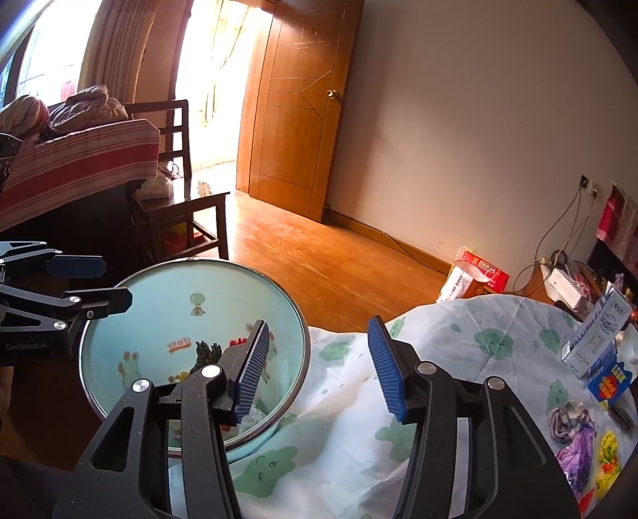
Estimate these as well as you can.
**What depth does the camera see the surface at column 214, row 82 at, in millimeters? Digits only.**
2511

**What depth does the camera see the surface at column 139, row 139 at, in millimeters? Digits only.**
518

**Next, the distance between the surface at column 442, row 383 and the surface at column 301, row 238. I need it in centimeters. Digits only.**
159.4

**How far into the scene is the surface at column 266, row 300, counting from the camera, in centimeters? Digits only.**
27.4

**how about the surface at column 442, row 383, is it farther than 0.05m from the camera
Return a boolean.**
true

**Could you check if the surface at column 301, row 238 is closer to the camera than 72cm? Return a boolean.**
false

